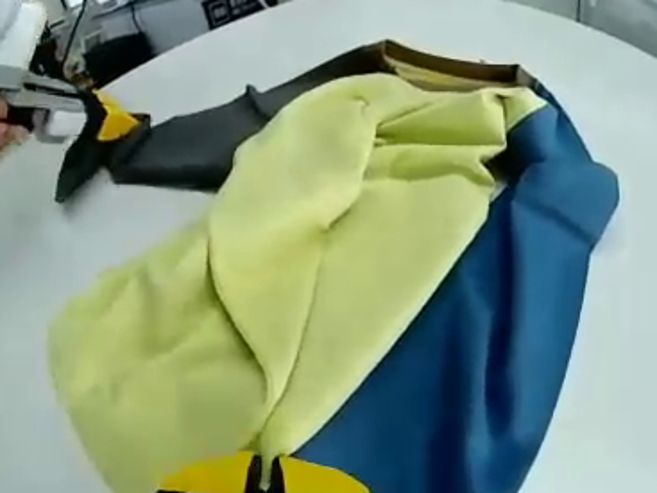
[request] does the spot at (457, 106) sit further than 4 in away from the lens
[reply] yes
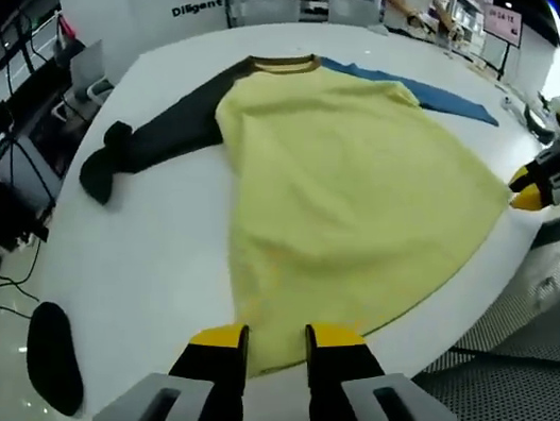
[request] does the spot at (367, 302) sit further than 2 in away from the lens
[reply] yes
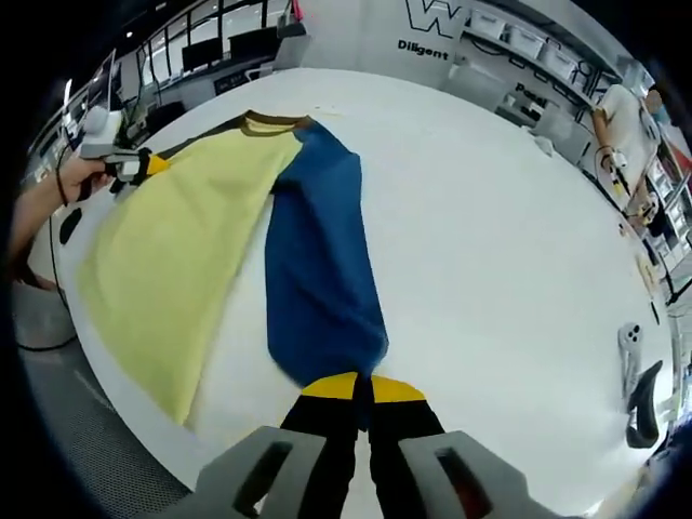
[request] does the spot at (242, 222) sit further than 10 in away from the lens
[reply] no
